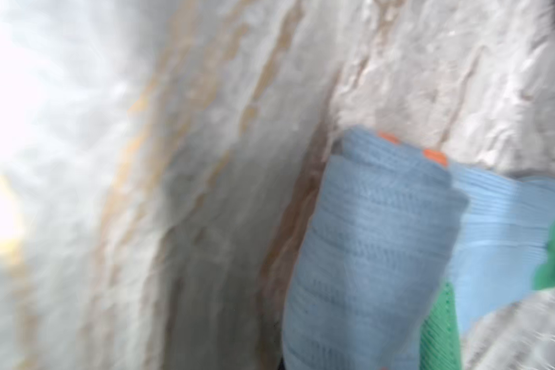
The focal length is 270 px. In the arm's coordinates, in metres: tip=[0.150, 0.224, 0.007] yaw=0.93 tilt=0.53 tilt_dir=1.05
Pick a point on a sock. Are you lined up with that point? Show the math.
Sock: at (340, 332)
Where the gripper would land: (308, 333)
Offset right in the picture ≈ -0.007 m (as if seen from straight overhead; perspective puts the point's pixel right of the landing spot)
Offset up in the picture ≈ 0.033 m
Picture right, in the arm's axes = (cos(yaw), sin(yaw)) = (cos(0.93), sin(0.93)) = (0.598, 0.802)
Picture up, in the arm's axes = (-sin(yaw), cos(yaw)) = (-0.802, 0.598)
Move = offset right × picture right + offset up × picture up = -0.007 × (0.598, 0.802) + 0.033 × (-0.802, 0.598) = (-0.031, 0.014) m
Goal = tip + move = (0.150, 0.224) + (-0.031, 0.014) = (0.119, 0.238) m
Distance to move = √((-0.031)² + 0.014²) = 0.034 m
Lined up (within 0.02 m)? 0.034 ≥ 0.02, so no
